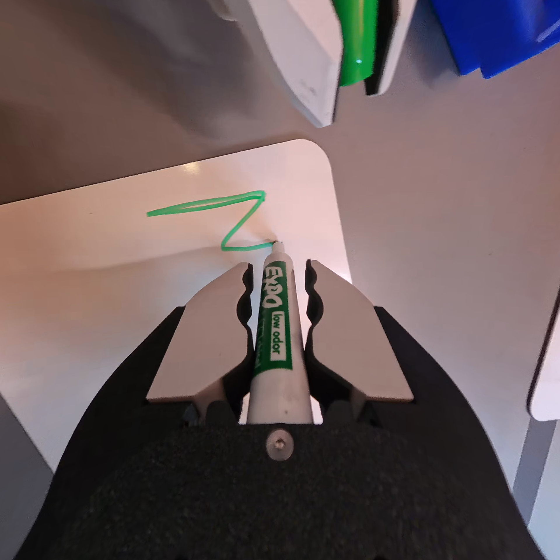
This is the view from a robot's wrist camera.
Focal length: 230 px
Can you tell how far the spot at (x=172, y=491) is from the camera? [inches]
1.7 inches, roughly.

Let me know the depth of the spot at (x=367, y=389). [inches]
Roughly 2.5 inches from the viewpoint.

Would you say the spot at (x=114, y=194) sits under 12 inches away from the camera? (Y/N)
Y

